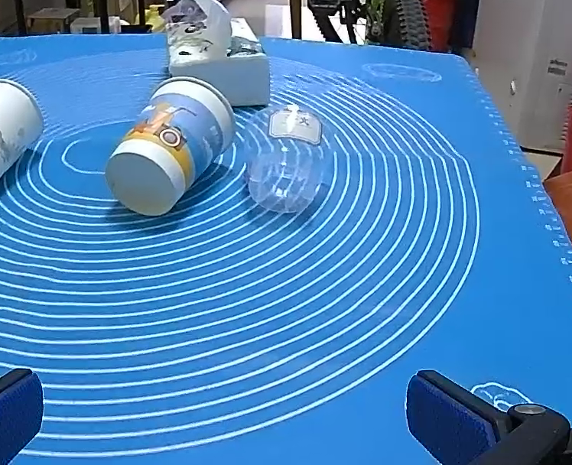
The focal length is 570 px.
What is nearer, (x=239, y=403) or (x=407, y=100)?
(x=239, y=403)

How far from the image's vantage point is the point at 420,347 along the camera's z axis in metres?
0.286

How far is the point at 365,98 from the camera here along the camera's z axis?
0.555m

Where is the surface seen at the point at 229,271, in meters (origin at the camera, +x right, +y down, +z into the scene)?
(-0.032, 0.023, 0.328)

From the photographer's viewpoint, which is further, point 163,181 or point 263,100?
point 263,100

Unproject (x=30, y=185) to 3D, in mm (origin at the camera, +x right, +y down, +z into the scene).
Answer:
(-190, -36, 397)

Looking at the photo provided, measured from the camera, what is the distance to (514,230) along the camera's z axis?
38.0 cm

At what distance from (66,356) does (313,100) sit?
361 millimetres

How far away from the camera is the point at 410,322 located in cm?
30.1

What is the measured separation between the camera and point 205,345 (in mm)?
280

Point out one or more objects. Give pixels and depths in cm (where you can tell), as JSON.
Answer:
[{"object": "blue-and-orange cup", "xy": [170, 154], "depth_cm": 34.8}, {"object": "tissue box", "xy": [220, 55], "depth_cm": 48.9}, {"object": "clear plastic cup", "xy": [287, 160]}]

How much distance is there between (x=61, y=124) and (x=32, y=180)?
99 millimetres

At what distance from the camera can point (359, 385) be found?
0.264 metres

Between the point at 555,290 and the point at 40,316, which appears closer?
the point at 40,316

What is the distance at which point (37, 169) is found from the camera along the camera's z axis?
41.7 cm

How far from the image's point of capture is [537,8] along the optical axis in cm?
131.4

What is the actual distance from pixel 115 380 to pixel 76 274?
8.7 cm

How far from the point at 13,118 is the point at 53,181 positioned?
2.26 inches
